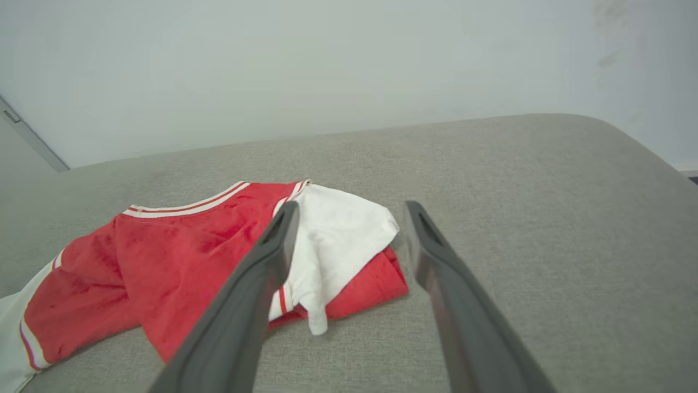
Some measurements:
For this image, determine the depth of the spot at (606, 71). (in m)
It's 0.500 meters away.

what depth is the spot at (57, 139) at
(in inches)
It's 27.5 inches away.

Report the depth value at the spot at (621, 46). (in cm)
It's about 47.0 centimeters away.

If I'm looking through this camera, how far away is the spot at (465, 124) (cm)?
Depth: 41.0 centimeters.

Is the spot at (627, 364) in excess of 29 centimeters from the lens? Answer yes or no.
No.

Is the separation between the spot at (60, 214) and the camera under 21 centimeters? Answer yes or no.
No.

